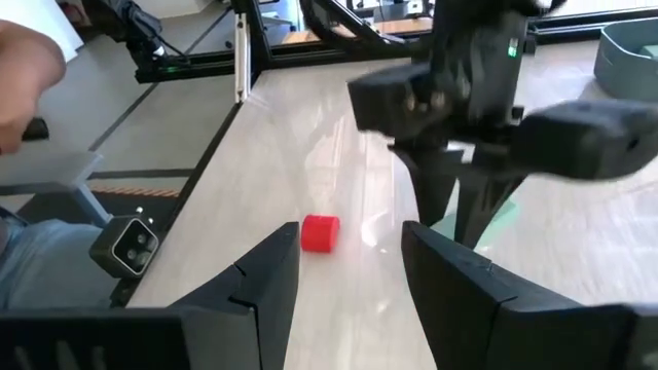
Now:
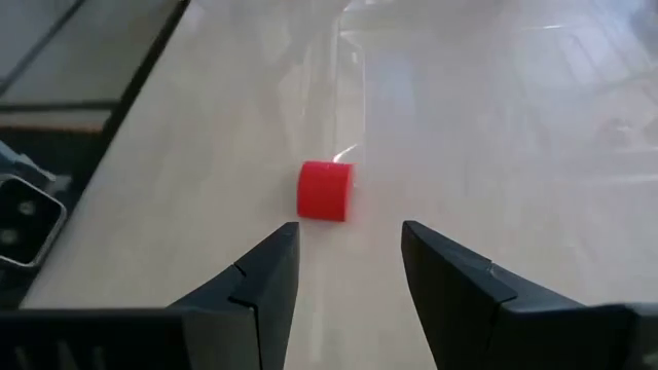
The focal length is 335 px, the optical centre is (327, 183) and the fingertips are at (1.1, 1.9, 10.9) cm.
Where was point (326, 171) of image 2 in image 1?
[319, 220]
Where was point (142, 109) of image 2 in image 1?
[209, 174]
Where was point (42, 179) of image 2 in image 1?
[148, 222]
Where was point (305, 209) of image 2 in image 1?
[306, 245]
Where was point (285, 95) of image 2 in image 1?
[304, 169]
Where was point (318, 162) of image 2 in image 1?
[313, 215]
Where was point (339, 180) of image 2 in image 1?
[328, 226]
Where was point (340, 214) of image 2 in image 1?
[327, 248]
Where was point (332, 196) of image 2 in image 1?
[323, 237]
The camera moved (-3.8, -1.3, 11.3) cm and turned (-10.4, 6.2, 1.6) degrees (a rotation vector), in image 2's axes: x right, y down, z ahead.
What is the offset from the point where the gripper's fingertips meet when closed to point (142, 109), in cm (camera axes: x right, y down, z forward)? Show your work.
Match in image 1: (209, 174)
Lens distortion: small, but the point shifts too little to triangulate reliably
Depth by eye: about 28.7 cm
Right of the camera: about -16.0 cm
Down from the camera: about -6.4 cm
From the fingertips = (right, down, depth) - fingertips = (-16.0, -6.4, 28.7) - (1.1, 1.9, 10.9) = (-17.1, -8.3, 17.8) cm
Between the fingers? no
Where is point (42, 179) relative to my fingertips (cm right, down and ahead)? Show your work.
Match in image 1: (148, 222)
Lens distortion: small
Corrected for the turn = (148, 222) rotated by (10.4, -6.2, -1.6) degrees = (100, 167)
Disparity in x = 100 - 42 = 58 px
Pixels from centre = 100 - 327 = -227 px
Depth = (focal length * move right - pixels from centre * move ahead) / disparity = (335 * (-3.8) - (-227) * 11.3) / 58 = (-1273 - (-2565.1)) / 58 = 1292.1 / 58 = 22.3 cm
Right of the camera: about -19.2 cm
Down from the camera: about -0.3 cm
From the fingertips = (right, down, depth) - fingertips = (-19.2, -0.3, 22.3) - (1.1, 1.9, 10.9) = (-20.3, -2.2, 11.4) cm
Between the fingers? no
